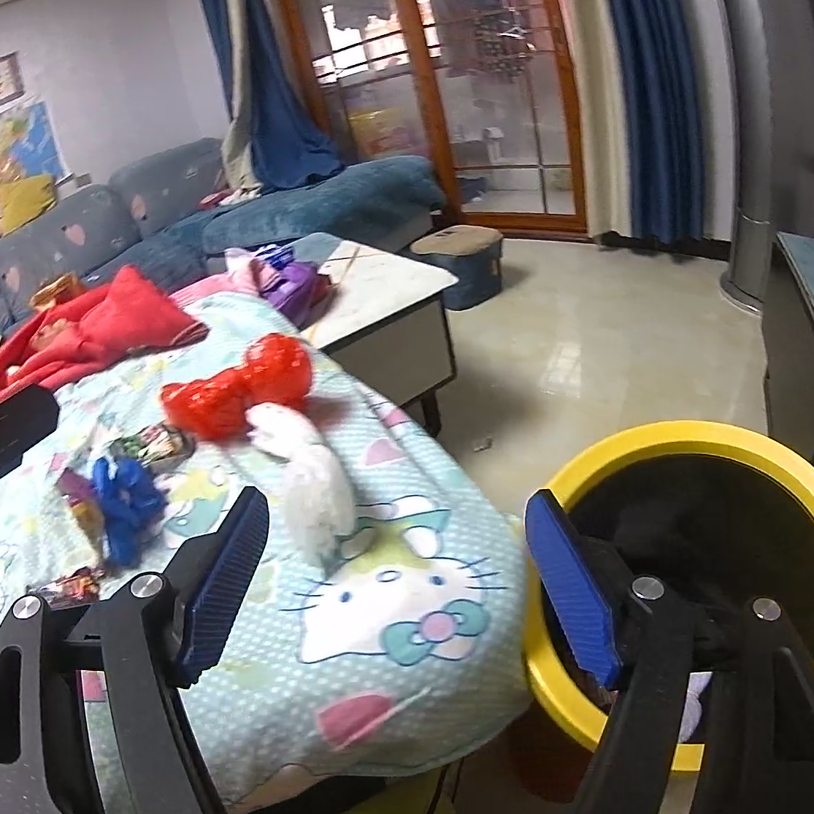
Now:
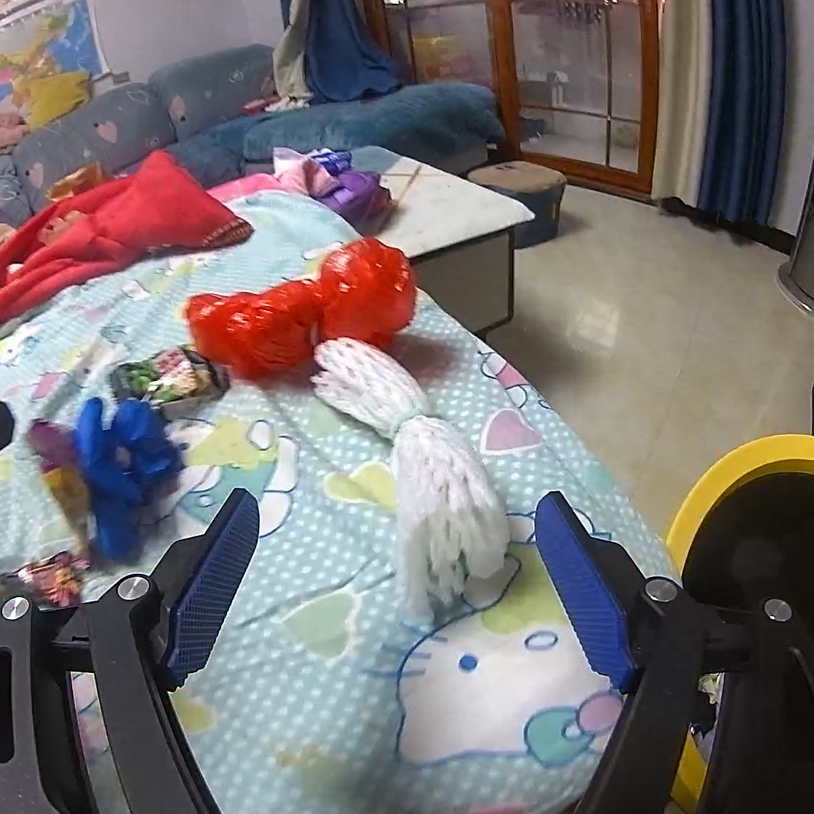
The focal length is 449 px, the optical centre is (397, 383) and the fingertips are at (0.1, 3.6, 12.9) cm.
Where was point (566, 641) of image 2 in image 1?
[406, 575]
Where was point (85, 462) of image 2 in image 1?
[100, 495]
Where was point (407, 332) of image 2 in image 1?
[313, 395]
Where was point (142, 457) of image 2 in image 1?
[138, 497]
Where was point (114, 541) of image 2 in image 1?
[122, 552]
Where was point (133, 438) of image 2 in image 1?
[131, 484]
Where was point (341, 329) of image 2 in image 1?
[263, 397]
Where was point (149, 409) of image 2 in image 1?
[140, 466]
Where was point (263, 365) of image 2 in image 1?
[217, 429]
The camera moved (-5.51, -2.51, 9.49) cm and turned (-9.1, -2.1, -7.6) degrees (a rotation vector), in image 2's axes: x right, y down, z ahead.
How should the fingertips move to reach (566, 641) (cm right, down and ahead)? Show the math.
Same point in image 1: (406, 575)
Lens distortion: too large to triangulate
Estimated depth ≈ 12.5 cm
Right of the camera ≈ 5.7 cm
Down from the camera ≈ 8.7 cm
From the fingertips = (right, down, depth) - fingertips = (5.7, 8.7, 12.5) - (0.1, 3.6, 12.9) = (5.6, 5.1, -0.4) cm
Between the fingers? no
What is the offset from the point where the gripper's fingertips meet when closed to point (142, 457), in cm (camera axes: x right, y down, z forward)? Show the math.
Same point in image 1: (138, 497)
Lens distortion: too large to triangulate
Estimated depth ≈ 19.9 cm
Right of the camera ≈ -12.9 cm
Down from the camera ≈ 3.7 cm
From the fingertips = (right, down, depth) - fingertips = (-12.9, 3.7, 19.9) - (0.1, 3.6, 12.9) = (-13.0, 0.1, 7.0) cm
Between the fingers? no
